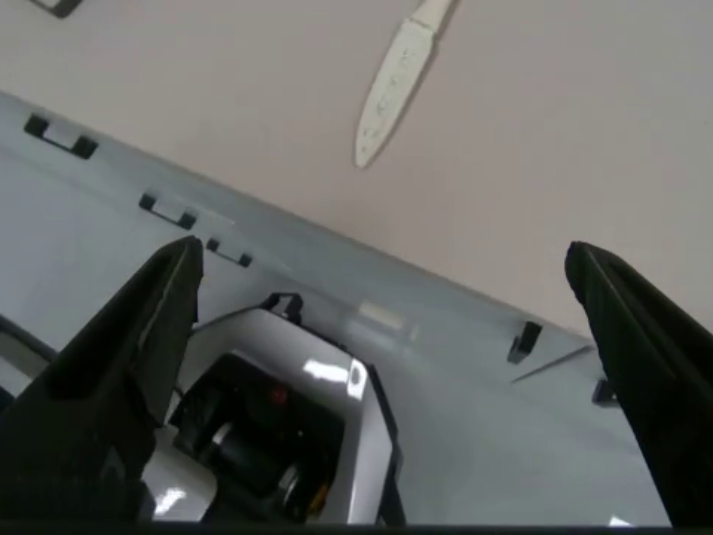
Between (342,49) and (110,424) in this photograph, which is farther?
(342,49)

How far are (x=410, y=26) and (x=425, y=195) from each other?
5.08 inches

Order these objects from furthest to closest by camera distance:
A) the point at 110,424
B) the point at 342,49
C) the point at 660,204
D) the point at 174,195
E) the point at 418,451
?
the point at 418,451
the point at 174,195
the point at 342,49
the point at 660,204
the point at 110,424

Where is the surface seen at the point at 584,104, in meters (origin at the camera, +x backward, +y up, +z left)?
(-0.320, 0.107, -0.149)

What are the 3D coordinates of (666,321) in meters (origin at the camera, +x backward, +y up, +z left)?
(-0.096, -0.011, -0.061)

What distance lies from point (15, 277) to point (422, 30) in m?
1.48

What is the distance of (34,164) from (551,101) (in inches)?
62.29

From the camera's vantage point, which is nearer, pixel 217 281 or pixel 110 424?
pixel 110 424

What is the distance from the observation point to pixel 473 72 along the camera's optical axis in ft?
1.12

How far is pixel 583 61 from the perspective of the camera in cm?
32.8

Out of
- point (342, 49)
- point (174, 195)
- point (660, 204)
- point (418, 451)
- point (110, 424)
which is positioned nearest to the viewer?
point (110, 424)

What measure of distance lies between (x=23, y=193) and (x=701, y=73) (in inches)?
65.32

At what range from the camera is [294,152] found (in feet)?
1.15

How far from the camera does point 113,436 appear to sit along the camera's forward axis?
78 millimetres

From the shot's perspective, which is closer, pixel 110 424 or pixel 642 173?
pixel 110 424

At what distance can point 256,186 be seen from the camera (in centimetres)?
34.9

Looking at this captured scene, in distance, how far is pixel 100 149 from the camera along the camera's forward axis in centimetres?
53.7

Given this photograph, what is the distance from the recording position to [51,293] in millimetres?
1344

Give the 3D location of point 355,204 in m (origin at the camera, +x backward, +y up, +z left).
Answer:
(-0.332, 0.043, 0.001)

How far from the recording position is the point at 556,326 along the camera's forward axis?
0.957 ft

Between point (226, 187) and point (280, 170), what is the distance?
44mm

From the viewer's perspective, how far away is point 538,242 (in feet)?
0.99

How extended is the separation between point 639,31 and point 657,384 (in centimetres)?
32.6
